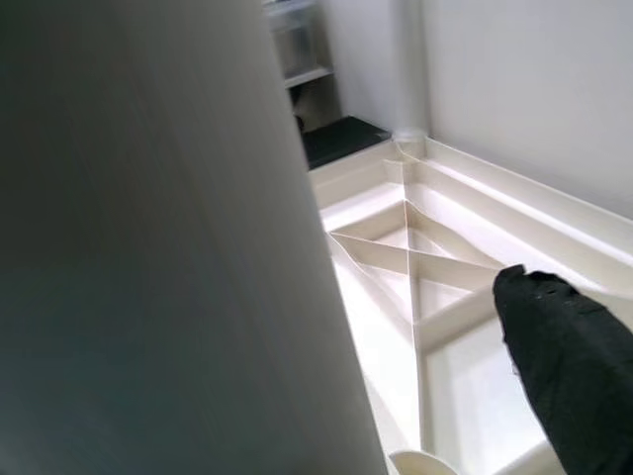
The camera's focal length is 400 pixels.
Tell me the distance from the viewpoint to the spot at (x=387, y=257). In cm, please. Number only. 42.0
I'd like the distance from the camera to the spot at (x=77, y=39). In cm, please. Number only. 4.6
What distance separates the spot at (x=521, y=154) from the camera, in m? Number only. 0.453
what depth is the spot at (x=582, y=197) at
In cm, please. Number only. 40.4
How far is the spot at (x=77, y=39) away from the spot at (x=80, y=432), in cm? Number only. 5.7
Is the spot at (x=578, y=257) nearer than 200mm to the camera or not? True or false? false
